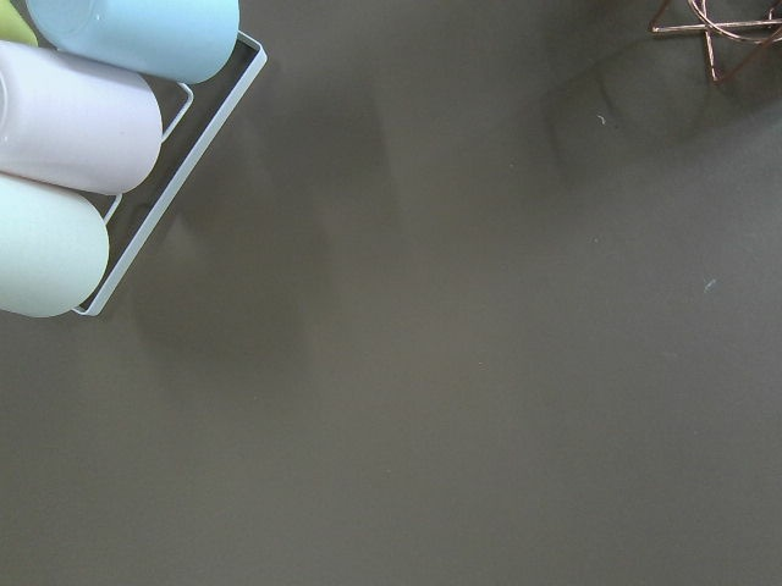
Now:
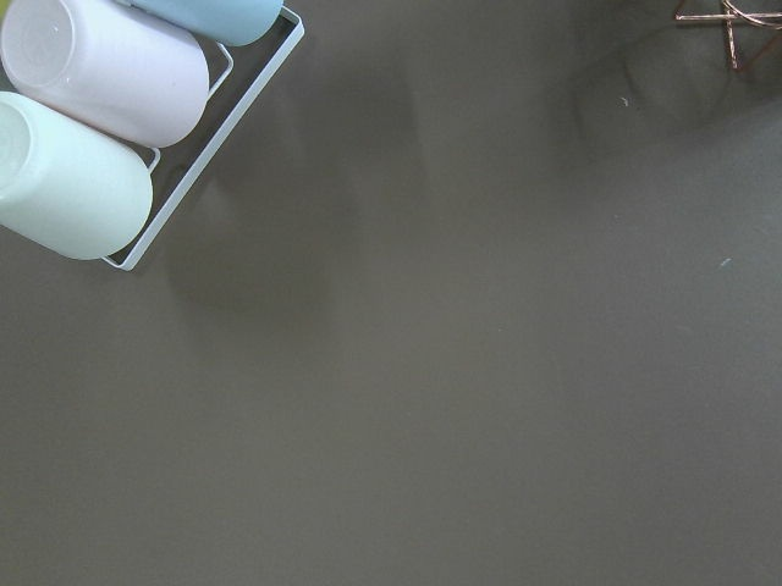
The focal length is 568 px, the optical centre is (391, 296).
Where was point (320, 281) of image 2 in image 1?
[293, 319]
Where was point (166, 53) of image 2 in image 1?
[113, 101]
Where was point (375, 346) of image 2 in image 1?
[352, 384]
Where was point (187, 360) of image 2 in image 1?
[159, 406]
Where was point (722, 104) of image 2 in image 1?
[703, 118]
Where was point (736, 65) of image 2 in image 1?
[715, 77]
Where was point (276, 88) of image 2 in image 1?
[240, 118]
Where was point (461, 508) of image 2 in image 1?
[446, 548]
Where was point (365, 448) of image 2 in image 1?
[346, 490]
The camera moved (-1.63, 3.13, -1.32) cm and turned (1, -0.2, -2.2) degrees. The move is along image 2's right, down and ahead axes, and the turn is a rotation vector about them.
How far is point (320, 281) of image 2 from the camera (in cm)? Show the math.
In image 1: (293, 319)
Lens distortion: small
Without the rotation = (293, 319) rotated by (-1, 0.2, 2.2) degrees = (294, 325)
Disparity in y = 325 − 281 = 44 px
Pixels from centre = 325 − 296 = 29 px
Depth = (focal length × move down − pixels from centre × move ahead) / disparity = (568 × 3.13 − 29 × (-1.32)) / 44 = (1777.84 − (-38.28)) / 44 = 1816.12 / 44 = 41.3 cm
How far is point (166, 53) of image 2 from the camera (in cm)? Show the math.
In image 1: (113, 101)
Lens distortion: small
Without the rotation = (113, 101) rotated by (-1, 0.2, 2.2) degrees = (125, 102)
Disparity in y = 102 − 53 = 49 px
Pixels from centre = 102 − 296 = -194 px
Depth = (focal length × move down − pixels from centre × move ahead) / disparity = (568 × 3.13 − (-194) × (-1.32)) / 49 = (1777.84 − 256.08) / 49 = 1521.76 / 49 = 31.1 cm
